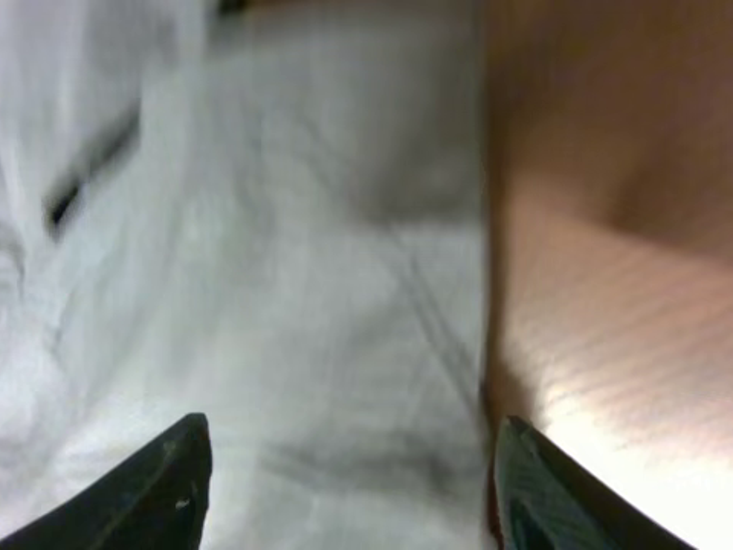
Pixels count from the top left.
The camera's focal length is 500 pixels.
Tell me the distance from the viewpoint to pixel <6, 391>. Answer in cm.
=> 34.2
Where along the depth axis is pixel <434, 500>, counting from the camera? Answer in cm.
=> 18.4
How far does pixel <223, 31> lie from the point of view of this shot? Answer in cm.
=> 19.6
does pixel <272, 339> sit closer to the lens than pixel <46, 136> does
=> yep
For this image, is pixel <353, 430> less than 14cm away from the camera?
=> nope
